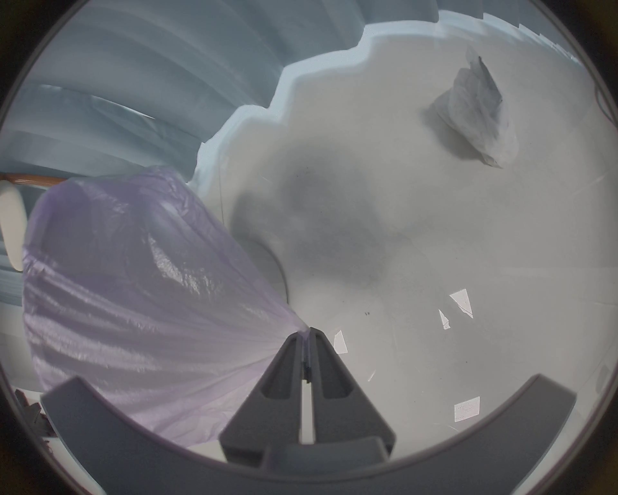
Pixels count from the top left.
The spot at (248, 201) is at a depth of 10.6 in.
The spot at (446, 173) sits 5.5 in from the camera.
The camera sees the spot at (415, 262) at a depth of 6.0 in.
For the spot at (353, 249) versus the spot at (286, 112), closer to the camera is the spot at (353, 249).
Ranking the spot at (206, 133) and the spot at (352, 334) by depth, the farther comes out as the spot at (206, 133).
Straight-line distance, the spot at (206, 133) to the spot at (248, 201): 10.1 in.
